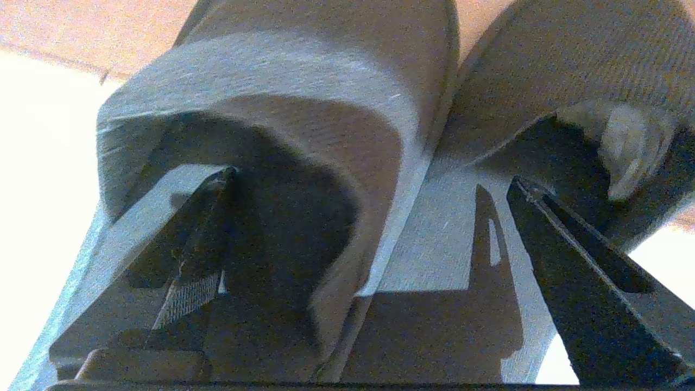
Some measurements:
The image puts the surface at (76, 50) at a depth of 143mm.
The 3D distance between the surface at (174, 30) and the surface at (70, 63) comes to 42mm.
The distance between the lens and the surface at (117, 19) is 149mm.
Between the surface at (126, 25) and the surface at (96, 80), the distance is 28mm.
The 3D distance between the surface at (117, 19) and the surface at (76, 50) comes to 21mm.
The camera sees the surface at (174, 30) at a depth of 151mm.
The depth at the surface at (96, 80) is 142mm.
